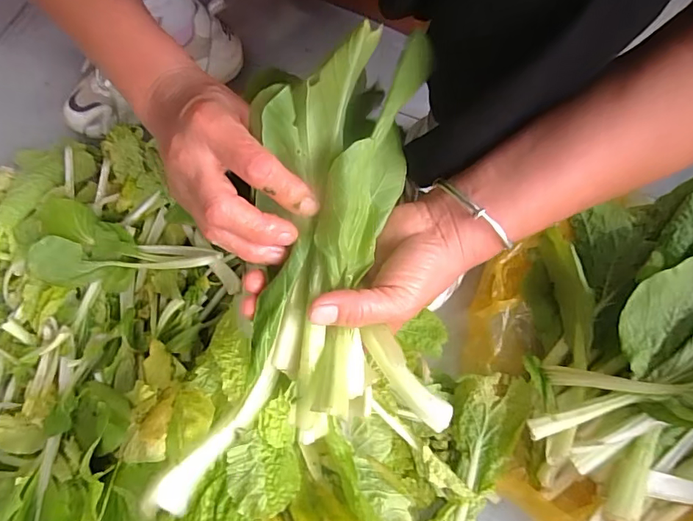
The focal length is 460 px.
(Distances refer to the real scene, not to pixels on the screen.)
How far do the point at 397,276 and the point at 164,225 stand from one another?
338mm

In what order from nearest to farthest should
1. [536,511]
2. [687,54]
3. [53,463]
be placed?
[687,54], [53,463], [536,511]

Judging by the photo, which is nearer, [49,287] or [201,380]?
[201,380]

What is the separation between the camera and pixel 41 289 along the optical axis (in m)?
0.49

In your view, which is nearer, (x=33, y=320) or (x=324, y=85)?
(x=324, y=85)

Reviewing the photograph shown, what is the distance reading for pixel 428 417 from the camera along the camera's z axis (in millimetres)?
276

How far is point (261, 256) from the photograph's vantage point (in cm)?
26.8

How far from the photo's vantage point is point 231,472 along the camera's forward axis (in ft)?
1.17

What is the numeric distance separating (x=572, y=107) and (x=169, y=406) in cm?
37.0

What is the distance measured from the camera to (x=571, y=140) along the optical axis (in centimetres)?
27.9

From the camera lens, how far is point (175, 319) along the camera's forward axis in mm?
468

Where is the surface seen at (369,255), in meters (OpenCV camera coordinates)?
(0.013, -0.002, 0.287)

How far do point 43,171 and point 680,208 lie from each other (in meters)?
0.69

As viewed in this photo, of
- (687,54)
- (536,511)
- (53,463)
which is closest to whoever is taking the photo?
(687,54)

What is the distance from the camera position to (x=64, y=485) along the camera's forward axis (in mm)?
359

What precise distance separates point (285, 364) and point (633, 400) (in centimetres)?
32.1

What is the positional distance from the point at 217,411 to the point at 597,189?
33.8 cm

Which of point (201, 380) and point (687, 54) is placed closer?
point (687, 54)

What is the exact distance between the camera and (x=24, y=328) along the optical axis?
48.8 cm

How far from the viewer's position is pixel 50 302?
475 mm

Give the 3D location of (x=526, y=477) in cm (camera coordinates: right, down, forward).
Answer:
(17.9, 21.8, 46.4)

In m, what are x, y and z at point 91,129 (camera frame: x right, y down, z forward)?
(-0.343, -0.174, 0.609)

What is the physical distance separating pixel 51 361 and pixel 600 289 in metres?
0.56
